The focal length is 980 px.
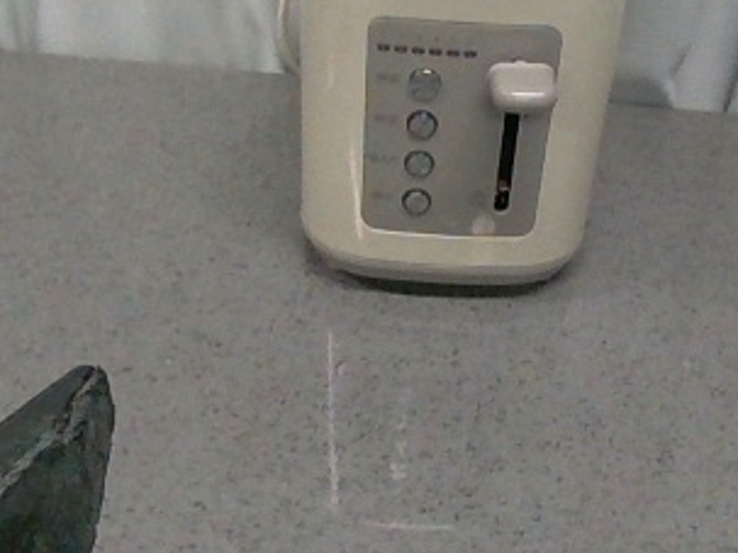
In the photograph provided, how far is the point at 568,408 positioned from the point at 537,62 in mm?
156

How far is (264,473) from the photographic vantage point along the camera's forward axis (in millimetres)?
408

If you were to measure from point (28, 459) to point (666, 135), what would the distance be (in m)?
0.642

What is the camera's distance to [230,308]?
1.630 feet

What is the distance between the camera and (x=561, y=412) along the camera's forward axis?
0.440 metres

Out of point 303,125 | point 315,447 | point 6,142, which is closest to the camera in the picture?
point 315,447

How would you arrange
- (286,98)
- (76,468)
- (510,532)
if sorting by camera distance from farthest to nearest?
(286,98)
(510,532)
(76,468)

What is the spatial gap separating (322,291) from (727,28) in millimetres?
364

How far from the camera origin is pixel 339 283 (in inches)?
20.25

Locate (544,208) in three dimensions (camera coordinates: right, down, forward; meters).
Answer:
(0.085, -0.033, 0.466)

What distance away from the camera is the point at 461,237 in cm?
47.4

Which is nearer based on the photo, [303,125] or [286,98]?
[303,125]

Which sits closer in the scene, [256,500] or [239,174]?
[256,500]

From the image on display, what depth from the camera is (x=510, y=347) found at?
47.8cm

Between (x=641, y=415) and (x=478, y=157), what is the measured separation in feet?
0.457

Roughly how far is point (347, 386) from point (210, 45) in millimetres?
359

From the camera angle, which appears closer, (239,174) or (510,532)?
(510,532)

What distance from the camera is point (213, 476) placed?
40.7cm

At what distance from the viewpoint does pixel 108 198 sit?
58.0 cm

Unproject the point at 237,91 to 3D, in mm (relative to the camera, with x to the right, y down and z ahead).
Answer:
(-94, -134, 702)

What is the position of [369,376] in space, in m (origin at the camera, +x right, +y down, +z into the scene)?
(0.001, 0.046, 0.457)

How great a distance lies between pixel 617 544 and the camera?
15.04 inches

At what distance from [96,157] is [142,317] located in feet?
0.563
